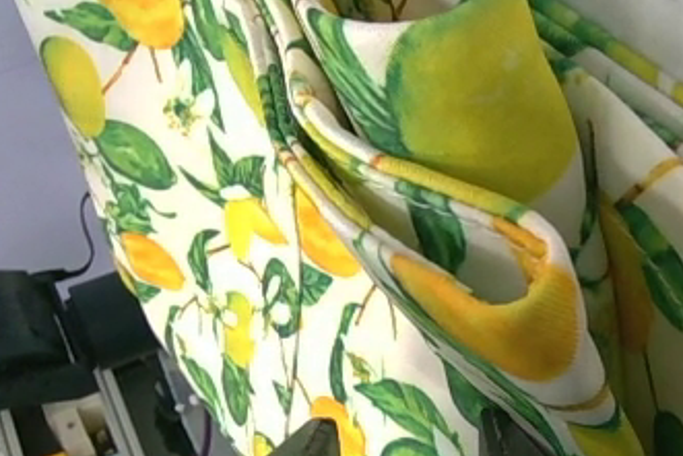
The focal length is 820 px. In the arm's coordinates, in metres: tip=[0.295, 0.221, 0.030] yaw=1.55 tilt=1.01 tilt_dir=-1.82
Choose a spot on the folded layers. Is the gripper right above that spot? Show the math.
Folded layers: pixel (459, 178)
Spot straight below the gripper: (460, 409)
Error right in the picture: about 0.019 m
Error up in the picture: about 0.060 m
Picture right, in the arm's axes = (cos(yaw), sin(yaw)) = (cos(1.55), sin(1.55)) = (0.021, 1.000)
Picture up, in the arm's axes = (-sin(yaw), cos(yaw)) = (-1.000, 0.021)
Move = error right * picture right + error up * picture up = 0.019 * (0.021, 1.000) + 0.060 * (-1.000, 0.021) = (-0.060, 0.020) m
Goal = tip + move = (0.295, 0.221) + (-0.060, 0.020) = (0.235, 0.241) m
Length of the move = sqrt((-0.060)^2 + 0.020^2) = 0.063 m
Lined up (within 0.02 m)? 0.063 >= 0.02, so no
